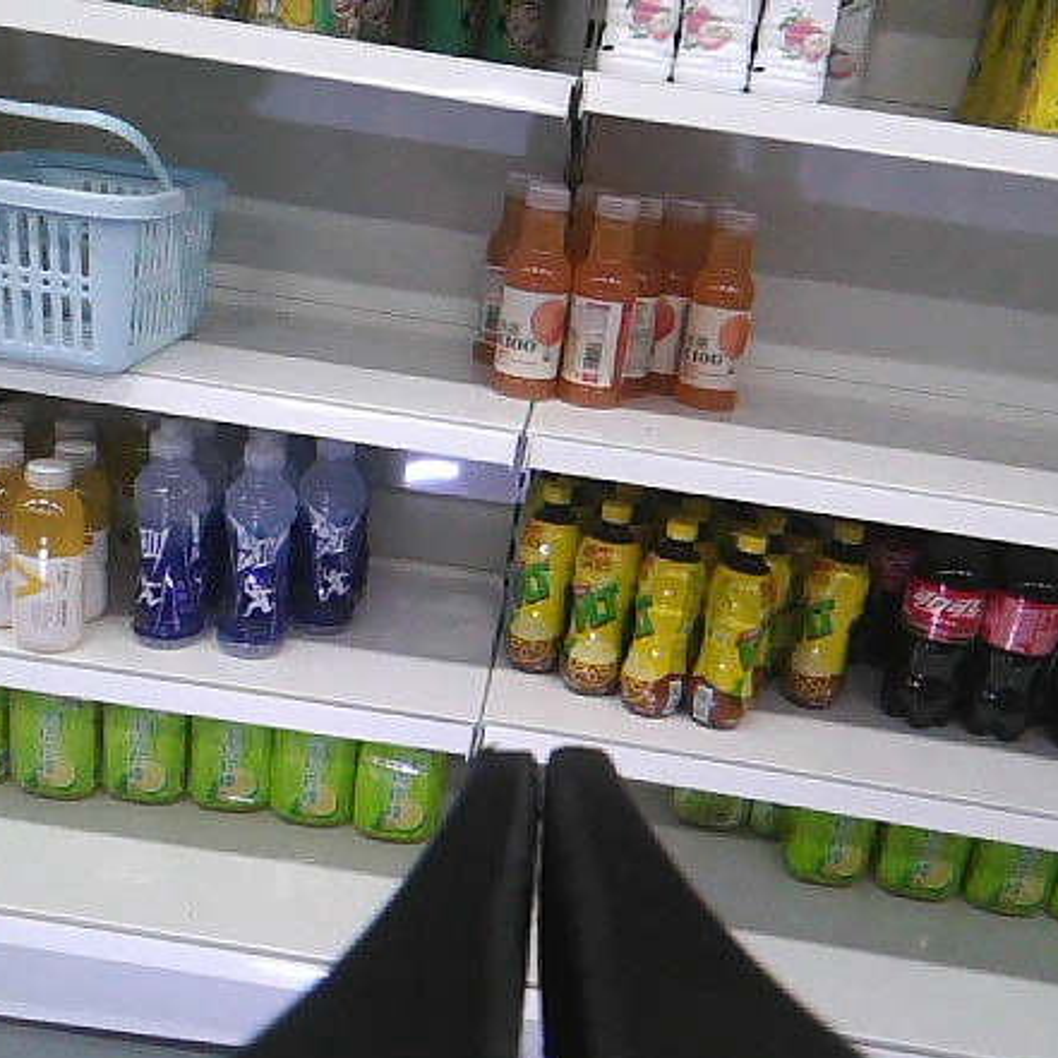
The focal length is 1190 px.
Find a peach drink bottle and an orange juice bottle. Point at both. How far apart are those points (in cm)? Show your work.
Peach drink bottle: pixel (605, 289), depth ≈ 111.4 cm
Orange juice bottle: pixel (536, 289), depth ≈ 110.9 cm
Difference in the image plane ≈ 6.5 cm
Depth difference = 111.4 − 110.9 = 0.5 cm
Total distance = √(difference in the image plane² + depth difference²) = √(6.5² + 0.5²) = 6.5 cm
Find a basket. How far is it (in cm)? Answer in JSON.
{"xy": [73, 250], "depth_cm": 96.8}
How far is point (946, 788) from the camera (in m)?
1.160
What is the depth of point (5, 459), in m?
1.150
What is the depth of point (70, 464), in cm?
115.0
